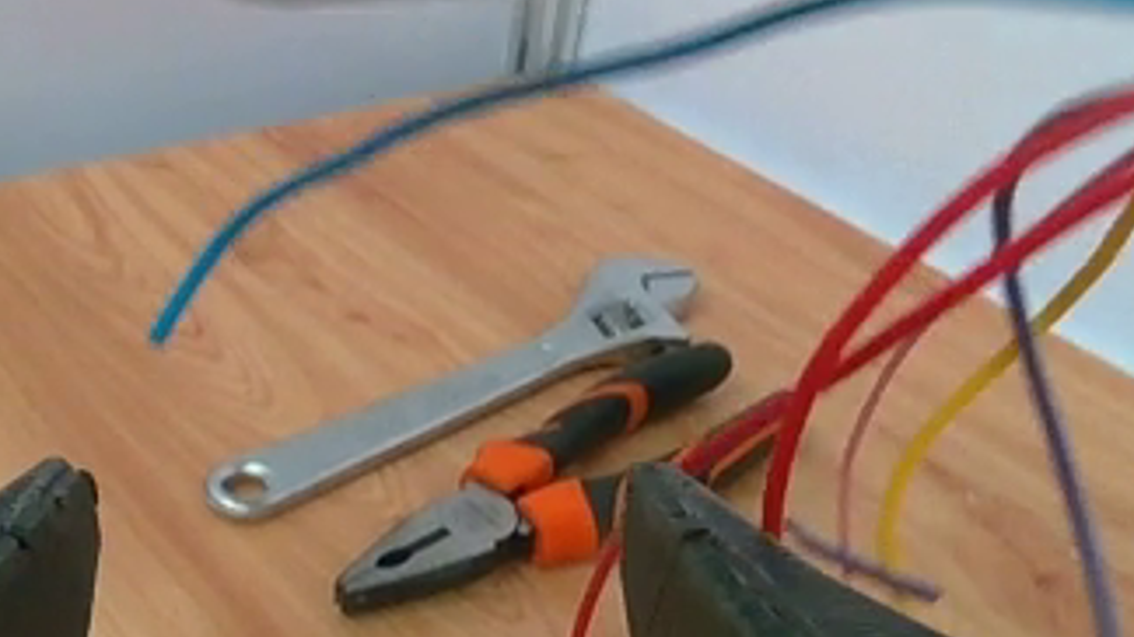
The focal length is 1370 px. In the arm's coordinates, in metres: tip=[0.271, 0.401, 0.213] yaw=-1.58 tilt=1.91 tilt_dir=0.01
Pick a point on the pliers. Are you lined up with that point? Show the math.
Pliers: pixel (509, 512)
Spot straight below the gripper: below the picture
Error right in the picture ≈ 0.068 m
Error up in the picture ≈ 0.228 m
Picture right, in the arm's axes = (cos(yaw), sin(yaw)) = (cos(-1.58), sin(-1.58)) = (-0.009, -1.000)
Picture up, in the arm's axes = (-sin(yaw), cos(yaw)) = (1.000, -0.009)
Move = error right * picture right + error up * picture up = 0.068 * (-0.009, -1.000) + 0.228 * (1.000, -0.009) = (0.227, -0.070) m
Target = tip + move = (0.271, 0.401) + (0.227, -0.070) = (0.498, 0.331) m
Distance to move = sqrt(0.227^2 + (-0.070)^2) = 0.238 m
Lined up (within 0.02 m)? 0.238 >= 0.02, so no
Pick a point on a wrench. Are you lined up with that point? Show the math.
Wrench: pixel (628, 313)
Spot straight below the gripper: below the picture
Error right in the picture ≈ 0.130 m
Error up in the picture ≈ 0.363 m
Picture right, in the arm's axes = (cos(yaw), sin(yaw)) = (cos(-1.58), sin(-1.58)) = (-0.009, -1.000)
Picture up, in the arm's axes = (-sin(yaw), cos(yaw)) = (1.000, -0.009)
Move = error right * picture right + error up * picture up = 0.130 * (-0.009, -1.000) + 0.363 * (1.000, -0.009) = (0.362, -0.133) m
Target = tip + move = (0.271, 0.401) + (0.362, -0.133) = (0.633, 0.268) m
Distance to move = sqrt(0.362^2 + (-0.133)^2) = 0.386 m
Lined up (within 0.02 m)? 0.386 >= 0.02, so no
